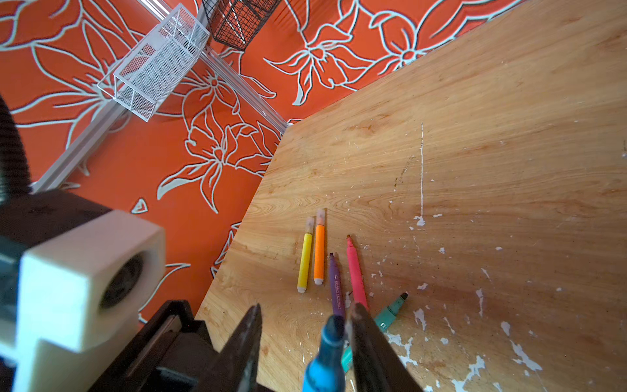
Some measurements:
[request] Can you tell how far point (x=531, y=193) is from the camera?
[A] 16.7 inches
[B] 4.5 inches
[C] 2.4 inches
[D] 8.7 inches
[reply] [D] 8.7 inches
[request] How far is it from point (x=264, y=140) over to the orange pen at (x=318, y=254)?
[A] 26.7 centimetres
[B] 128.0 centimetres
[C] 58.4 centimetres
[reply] [C] 58.4 centimetres
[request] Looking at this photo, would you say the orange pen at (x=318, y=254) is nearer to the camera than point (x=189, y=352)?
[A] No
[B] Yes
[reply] [A] No
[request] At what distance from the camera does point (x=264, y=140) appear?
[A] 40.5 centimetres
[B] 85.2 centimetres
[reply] [B] 85.2 centimetres
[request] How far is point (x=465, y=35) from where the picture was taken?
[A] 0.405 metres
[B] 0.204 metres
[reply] [A] 0.405 metres
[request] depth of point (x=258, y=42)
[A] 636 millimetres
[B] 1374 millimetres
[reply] [A] 636 millimetres
